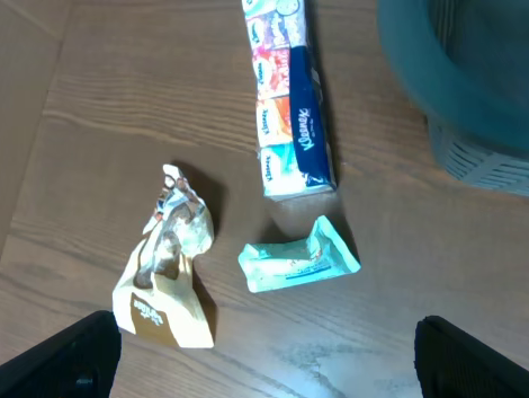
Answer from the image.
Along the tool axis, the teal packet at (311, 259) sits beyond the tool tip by 24 cm.
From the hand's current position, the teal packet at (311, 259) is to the right.
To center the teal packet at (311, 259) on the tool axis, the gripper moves 4 cm to the right and 14 cm down.
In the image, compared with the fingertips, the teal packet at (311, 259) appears higher.
